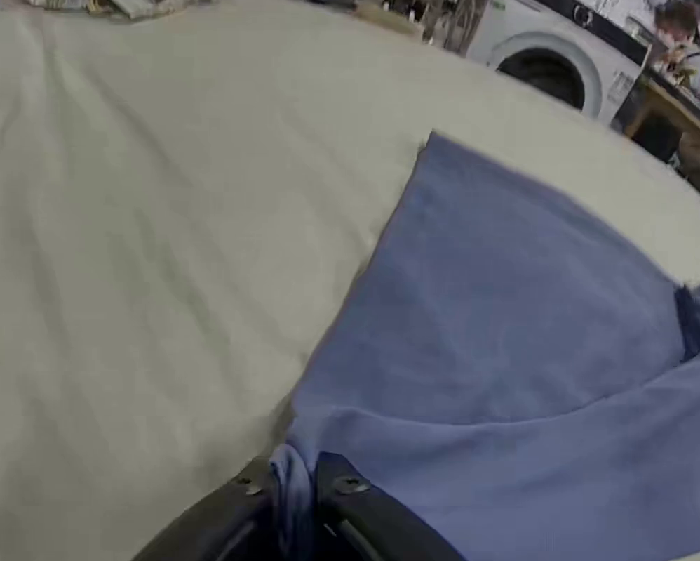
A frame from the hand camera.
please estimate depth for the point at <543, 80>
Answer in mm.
1170
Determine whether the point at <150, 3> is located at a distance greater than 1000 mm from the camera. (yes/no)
No
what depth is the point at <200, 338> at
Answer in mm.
185
